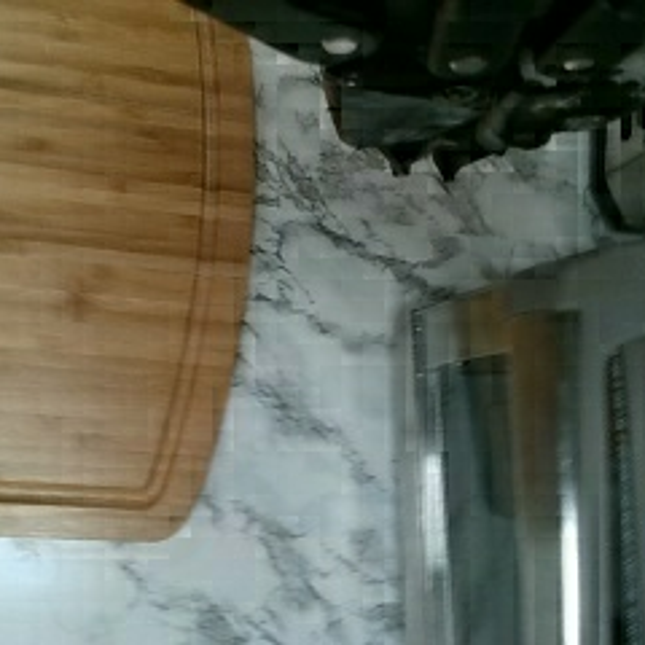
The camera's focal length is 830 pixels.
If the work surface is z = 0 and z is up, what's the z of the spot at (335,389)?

It's 0.0 inches up.

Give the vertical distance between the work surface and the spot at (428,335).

It's 2.8 inches up.

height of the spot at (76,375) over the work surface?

Its height is 0.7 inches.

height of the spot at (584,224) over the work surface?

Its height is 0.0 inches.

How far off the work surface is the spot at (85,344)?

It's 0.7 inches up.

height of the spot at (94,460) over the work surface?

It's 0.7 inches up.

